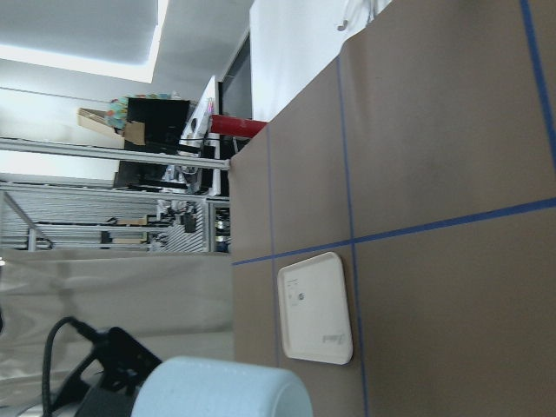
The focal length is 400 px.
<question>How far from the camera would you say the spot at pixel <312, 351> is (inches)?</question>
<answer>Approx. 35.6in.</answer>
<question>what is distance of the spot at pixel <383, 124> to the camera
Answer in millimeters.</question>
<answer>Approx. 707mm.</answer>
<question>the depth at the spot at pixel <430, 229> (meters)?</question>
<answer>Approx. 0.597m.</answer>
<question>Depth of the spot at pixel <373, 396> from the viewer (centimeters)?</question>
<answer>Approx. 70.4cm.</answer>
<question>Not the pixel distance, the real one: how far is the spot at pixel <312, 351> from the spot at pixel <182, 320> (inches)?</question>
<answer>Approx. 47.0in.</answer>
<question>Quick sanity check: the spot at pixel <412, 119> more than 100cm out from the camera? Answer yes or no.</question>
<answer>No.</answer>
